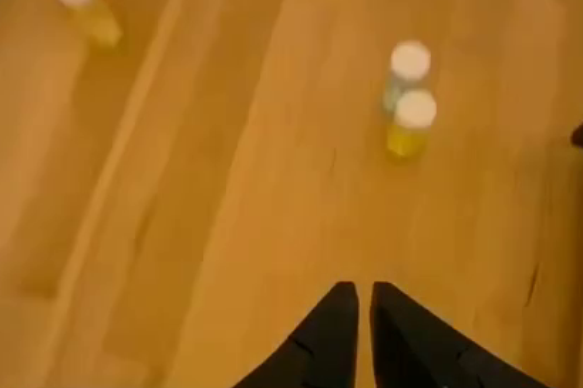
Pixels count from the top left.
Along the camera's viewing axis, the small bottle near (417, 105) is 30 cm out.
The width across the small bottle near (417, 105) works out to 2 cm.
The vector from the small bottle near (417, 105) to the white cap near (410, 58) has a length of 4 cm.
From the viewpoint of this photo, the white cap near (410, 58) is 31 cm away.
